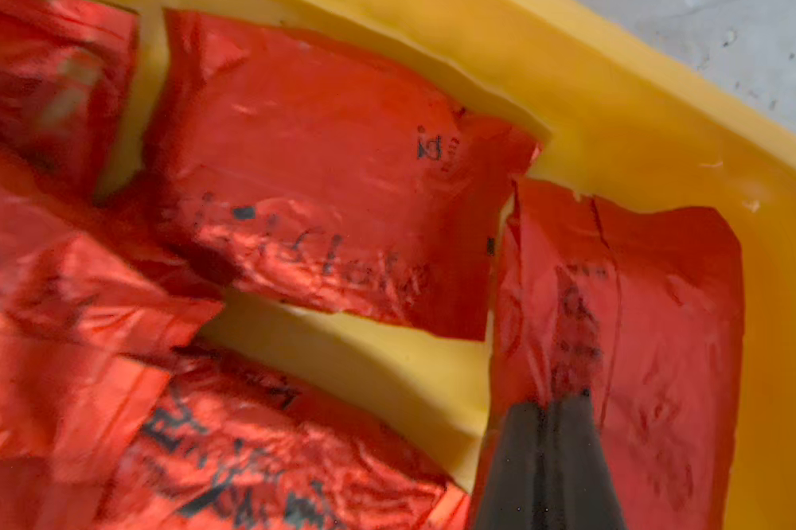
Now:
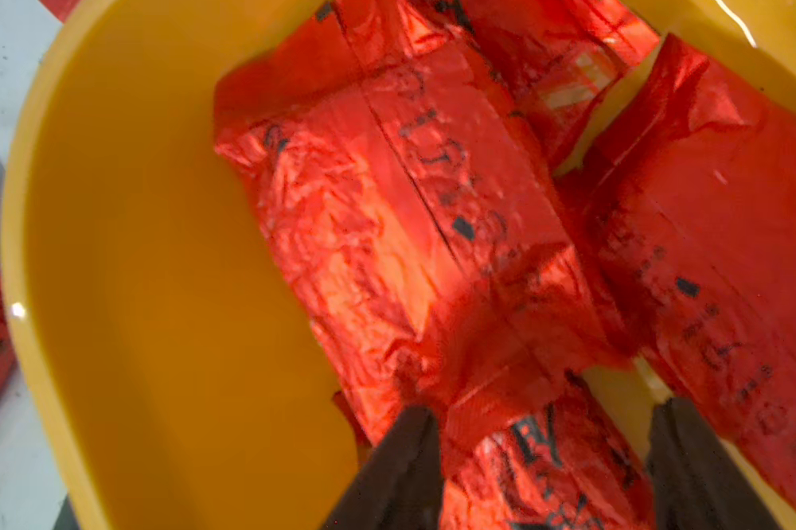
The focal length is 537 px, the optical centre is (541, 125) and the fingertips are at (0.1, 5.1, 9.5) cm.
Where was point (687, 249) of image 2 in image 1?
[233, 182]
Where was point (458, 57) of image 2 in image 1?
out of view
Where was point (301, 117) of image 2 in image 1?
out of view
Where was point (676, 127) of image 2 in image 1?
[191, 84]
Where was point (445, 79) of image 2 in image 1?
out of view
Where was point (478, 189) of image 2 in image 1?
out of view
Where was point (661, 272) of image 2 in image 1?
[217, 213]
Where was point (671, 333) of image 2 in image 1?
[251, 258]
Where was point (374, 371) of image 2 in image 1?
out of view
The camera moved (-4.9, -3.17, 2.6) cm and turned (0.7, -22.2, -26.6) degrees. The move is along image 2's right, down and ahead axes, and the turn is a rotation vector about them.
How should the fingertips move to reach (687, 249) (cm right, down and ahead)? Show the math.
Same point in image 1: (233, 182)
Lens distortion: small
Without the rotation = (233, 182) rotated by (-0.7, 22.2, 26.6) degrees = (467, 99)
Shift in x = 467 − 687 = -220 px
Pixels from centre = 467 − 541 = -74 px
Depth = (focal length × move right − pixels from centre × move ahead) ÷ shift = (537 × (-4.9) − (-74) × 2.6) ÷ (-220) = (-2631.3 − (-192.4)) ÷ (-220) = -2438.9 ÷ (-220) = 11.1 cm
Right of the camera ≈ 3.0 cm
Down from the camera ≈ 2.4 cm
From the fingertips = (right, down, depth) − fingertips = (3.0, 2.4, 11.1) − (0.1, 5.1, 9.5) = (2.9, -2.7, 1.6) cm
Between the fingers? no
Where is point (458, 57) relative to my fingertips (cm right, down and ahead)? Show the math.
Same point in image 1: out of view, so can't triangulate
Estimated depth ≈ 10.7 cm
Right of the camera = (x − centre x) × depth ÷ focal length = (458 − 541) × 10.7 ÷ 537 = -1.7 cm
Down from the camera = (y − centre y) × depth ÷ focal length = (57 − 125) × 10.7 ÷ 537 = -1.4 cm
From the fingertips = (right, down, depth) − fingertips = (-1.7, -1.4, 10.7) − (0.1, 5.1, 9.5) = (-1.8, -6.5, 1.2) cm
Between the fingers? no
